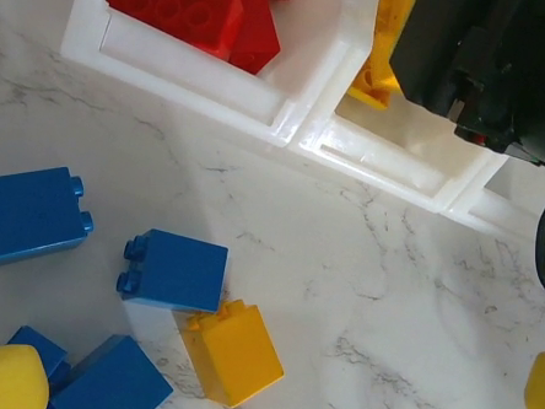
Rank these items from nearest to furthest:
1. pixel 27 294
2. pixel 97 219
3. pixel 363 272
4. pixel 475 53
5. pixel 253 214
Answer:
pixel 475 53 → pixel 27 294 → pixel 97 219 → pixel 253 214 → pixel 363 272

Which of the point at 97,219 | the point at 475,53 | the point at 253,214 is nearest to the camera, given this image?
the point at 475,53

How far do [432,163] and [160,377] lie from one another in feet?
0.658

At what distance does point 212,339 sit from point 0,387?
143mm

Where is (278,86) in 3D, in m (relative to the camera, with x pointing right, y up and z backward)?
(0.003, 0.065, -0.268)

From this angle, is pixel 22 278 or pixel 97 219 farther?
pixel 97 219

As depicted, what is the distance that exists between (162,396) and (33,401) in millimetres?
120

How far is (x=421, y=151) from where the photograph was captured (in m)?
0.335

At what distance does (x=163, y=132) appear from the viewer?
263mm

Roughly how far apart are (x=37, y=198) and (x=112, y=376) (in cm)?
7.9

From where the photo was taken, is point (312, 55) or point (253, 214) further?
point (253, 214)

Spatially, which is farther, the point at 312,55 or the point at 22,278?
the point at 312,55

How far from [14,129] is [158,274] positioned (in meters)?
0.098

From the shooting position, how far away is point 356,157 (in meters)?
0.278

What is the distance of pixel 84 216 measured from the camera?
206 mm

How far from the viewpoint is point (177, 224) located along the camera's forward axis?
0.256 metres

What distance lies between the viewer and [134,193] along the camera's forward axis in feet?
0.816

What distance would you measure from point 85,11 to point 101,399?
0.533ft

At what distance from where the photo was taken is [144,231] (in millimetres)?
247

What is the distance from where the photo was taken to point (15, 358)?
0.283 feet

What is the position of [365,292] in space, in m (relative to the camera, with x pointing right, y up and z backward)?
(0.060, -0.057, -0.308)

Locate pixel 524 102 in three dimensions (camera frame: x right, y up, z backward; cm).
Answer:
(10.2, 4.1, -19.3)

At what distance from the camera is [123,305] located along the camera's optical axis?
234 millimetres
